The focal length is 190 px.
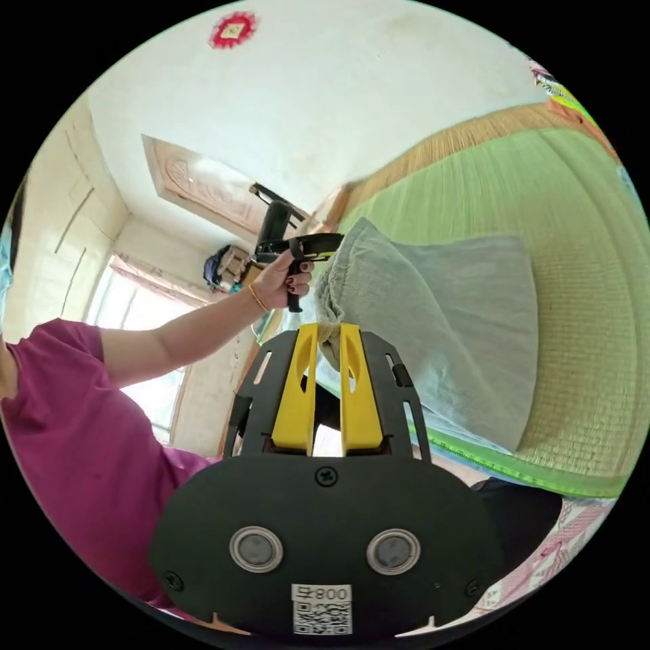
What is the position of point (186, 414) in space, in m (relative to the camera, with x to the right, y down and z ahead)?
(-2.742, 1.603, 2.882)

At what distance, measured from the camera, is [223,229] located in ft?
6.88

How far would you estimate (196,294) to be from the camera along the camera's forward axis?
2845 mm

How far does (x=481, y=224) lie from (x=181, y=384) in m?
4.28

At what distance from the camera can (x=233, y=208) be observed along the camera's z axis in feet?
5.79

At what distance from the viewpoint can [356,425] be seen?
0.07 m

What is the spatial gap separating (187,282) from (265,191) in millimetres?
2459

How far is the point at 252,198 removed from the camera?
5.028 ft

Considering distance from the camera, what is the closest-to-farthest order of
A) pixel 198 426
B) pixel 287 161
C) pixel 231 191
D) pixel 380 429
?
pixel 380 429
pixel 287 161
pixel 231 191
pixel 198 426

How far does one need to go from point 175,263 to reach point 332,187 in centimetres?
313.2

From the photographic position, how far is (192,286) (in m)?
2.80

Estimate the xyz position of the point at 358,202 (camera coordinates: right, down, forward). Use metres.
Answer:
(0.164, -0.686, 0.877)

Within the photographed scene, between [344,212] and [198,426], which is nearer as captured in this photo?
[344,212]

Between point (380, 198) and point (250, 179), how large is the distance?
1.29 m

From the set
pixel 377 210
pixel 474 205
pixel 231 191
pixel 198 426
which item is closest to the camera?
pixel 474 205

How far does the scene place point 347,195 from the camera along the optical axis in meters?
1.02

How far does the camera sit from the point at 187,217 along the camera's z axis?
6.348 ft

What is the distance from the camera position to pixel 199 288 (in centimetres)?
286.4

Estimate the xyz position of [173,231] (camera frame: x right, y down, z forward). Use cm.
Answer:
(-276.6, -177.7, 246.0)

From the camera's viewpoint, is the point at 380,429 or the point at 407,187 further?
the point at 407,187

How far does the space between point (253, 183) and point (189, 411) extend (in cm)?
384.1

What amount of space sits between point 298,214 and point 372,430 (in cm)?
177.2

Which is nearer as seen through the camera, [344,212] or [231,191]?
[344,212]
